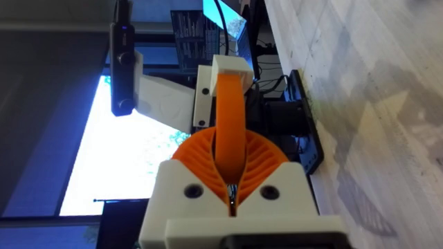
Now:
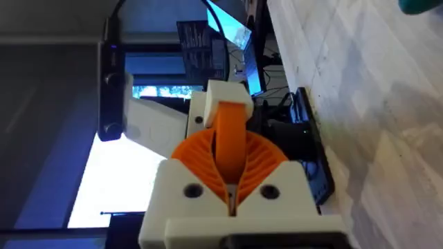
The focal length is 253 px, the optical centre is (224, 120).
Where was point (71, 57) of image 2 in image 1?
[61, 44]
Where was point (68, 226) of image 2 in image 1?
[60, 214]
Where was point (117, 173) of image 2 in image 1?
[109, 161]
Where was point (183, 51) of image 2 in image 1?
[177, 41]
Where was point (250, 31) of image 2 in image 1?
[245, 20]
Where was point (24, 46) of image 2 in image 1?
[11, 33]
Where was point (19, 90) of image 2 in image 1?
[7, 78]
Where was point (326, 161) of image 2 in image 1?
[316, 133]
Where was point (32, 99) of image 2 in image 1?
[21, 87]
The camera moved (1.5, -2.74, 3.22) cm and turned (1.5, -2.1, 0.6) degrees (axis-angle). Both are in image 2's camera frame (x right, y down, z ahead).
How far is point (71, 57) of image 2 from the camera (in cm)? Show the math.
Same point in image 1: (61, 44)
Lens distortion: small
Without the rotation = (61, 44) rotated by (-1.5, 2.1, -0.6) degrees = (74, 54)
Parallax in x = 74 - 71 = 3 px, too small to triangulate
Depth by eye: about 305.9 cm
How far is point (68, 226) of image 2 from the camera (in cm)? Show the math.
Same point in image 1: (60, 214)
Lens distortion: small
Without the rotation = (60, 214) rotated by (-1.5, 2.1, -0.6) degrees = (72, 221)
Parallax in y = 221 - 226 = -5 px, too small to triangulate
Depth by eye: about 197.4 cm
